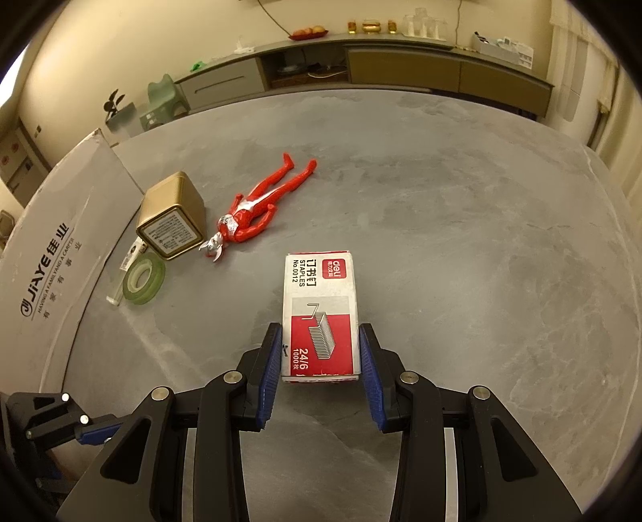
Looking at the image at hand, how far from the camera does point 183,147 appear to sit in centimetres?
31.6

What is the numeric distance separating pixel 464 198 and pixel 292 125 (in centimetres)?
22.0

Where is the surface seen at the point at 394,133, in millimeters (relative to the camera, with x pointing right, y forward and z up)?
(84, 234, 144)

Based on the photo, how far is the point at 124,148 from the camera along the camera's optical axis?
446 mm

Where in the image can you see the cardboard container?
[51,257]

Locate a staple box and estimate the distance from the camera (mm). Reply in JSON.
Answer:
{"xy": [319, 312], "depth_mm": 119}

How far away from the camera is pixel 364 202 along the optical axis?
0.185 metres

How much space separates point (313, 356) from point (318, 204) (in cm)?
12.2

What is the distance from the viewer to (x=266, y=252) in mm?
175

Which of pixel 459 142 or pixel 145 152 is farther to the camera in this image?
pixel 145 152

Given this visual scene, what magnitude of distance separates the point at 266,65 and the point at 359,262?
1.500m

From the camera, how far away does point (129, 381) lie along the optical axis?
5.34 inches

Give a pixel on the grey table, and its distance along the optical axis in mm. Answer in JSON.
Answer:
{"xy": [461, 225], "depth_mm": 160}

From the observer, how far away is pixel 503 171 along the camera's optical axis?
0.184 metres

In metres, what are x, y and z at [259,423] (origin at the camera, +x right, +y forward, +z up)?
(-0.018, 0.065, -0.050)

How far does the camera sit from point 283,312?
12.1cm

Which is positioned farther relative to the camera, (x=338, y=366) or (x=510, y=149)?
(x=510, y=149)

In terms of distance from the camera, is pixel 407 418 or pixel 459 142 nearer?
pixel 407 418

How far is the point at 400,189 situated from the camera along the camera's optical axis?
0.187m

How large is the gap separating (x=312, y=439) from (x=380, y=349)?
0.064 m
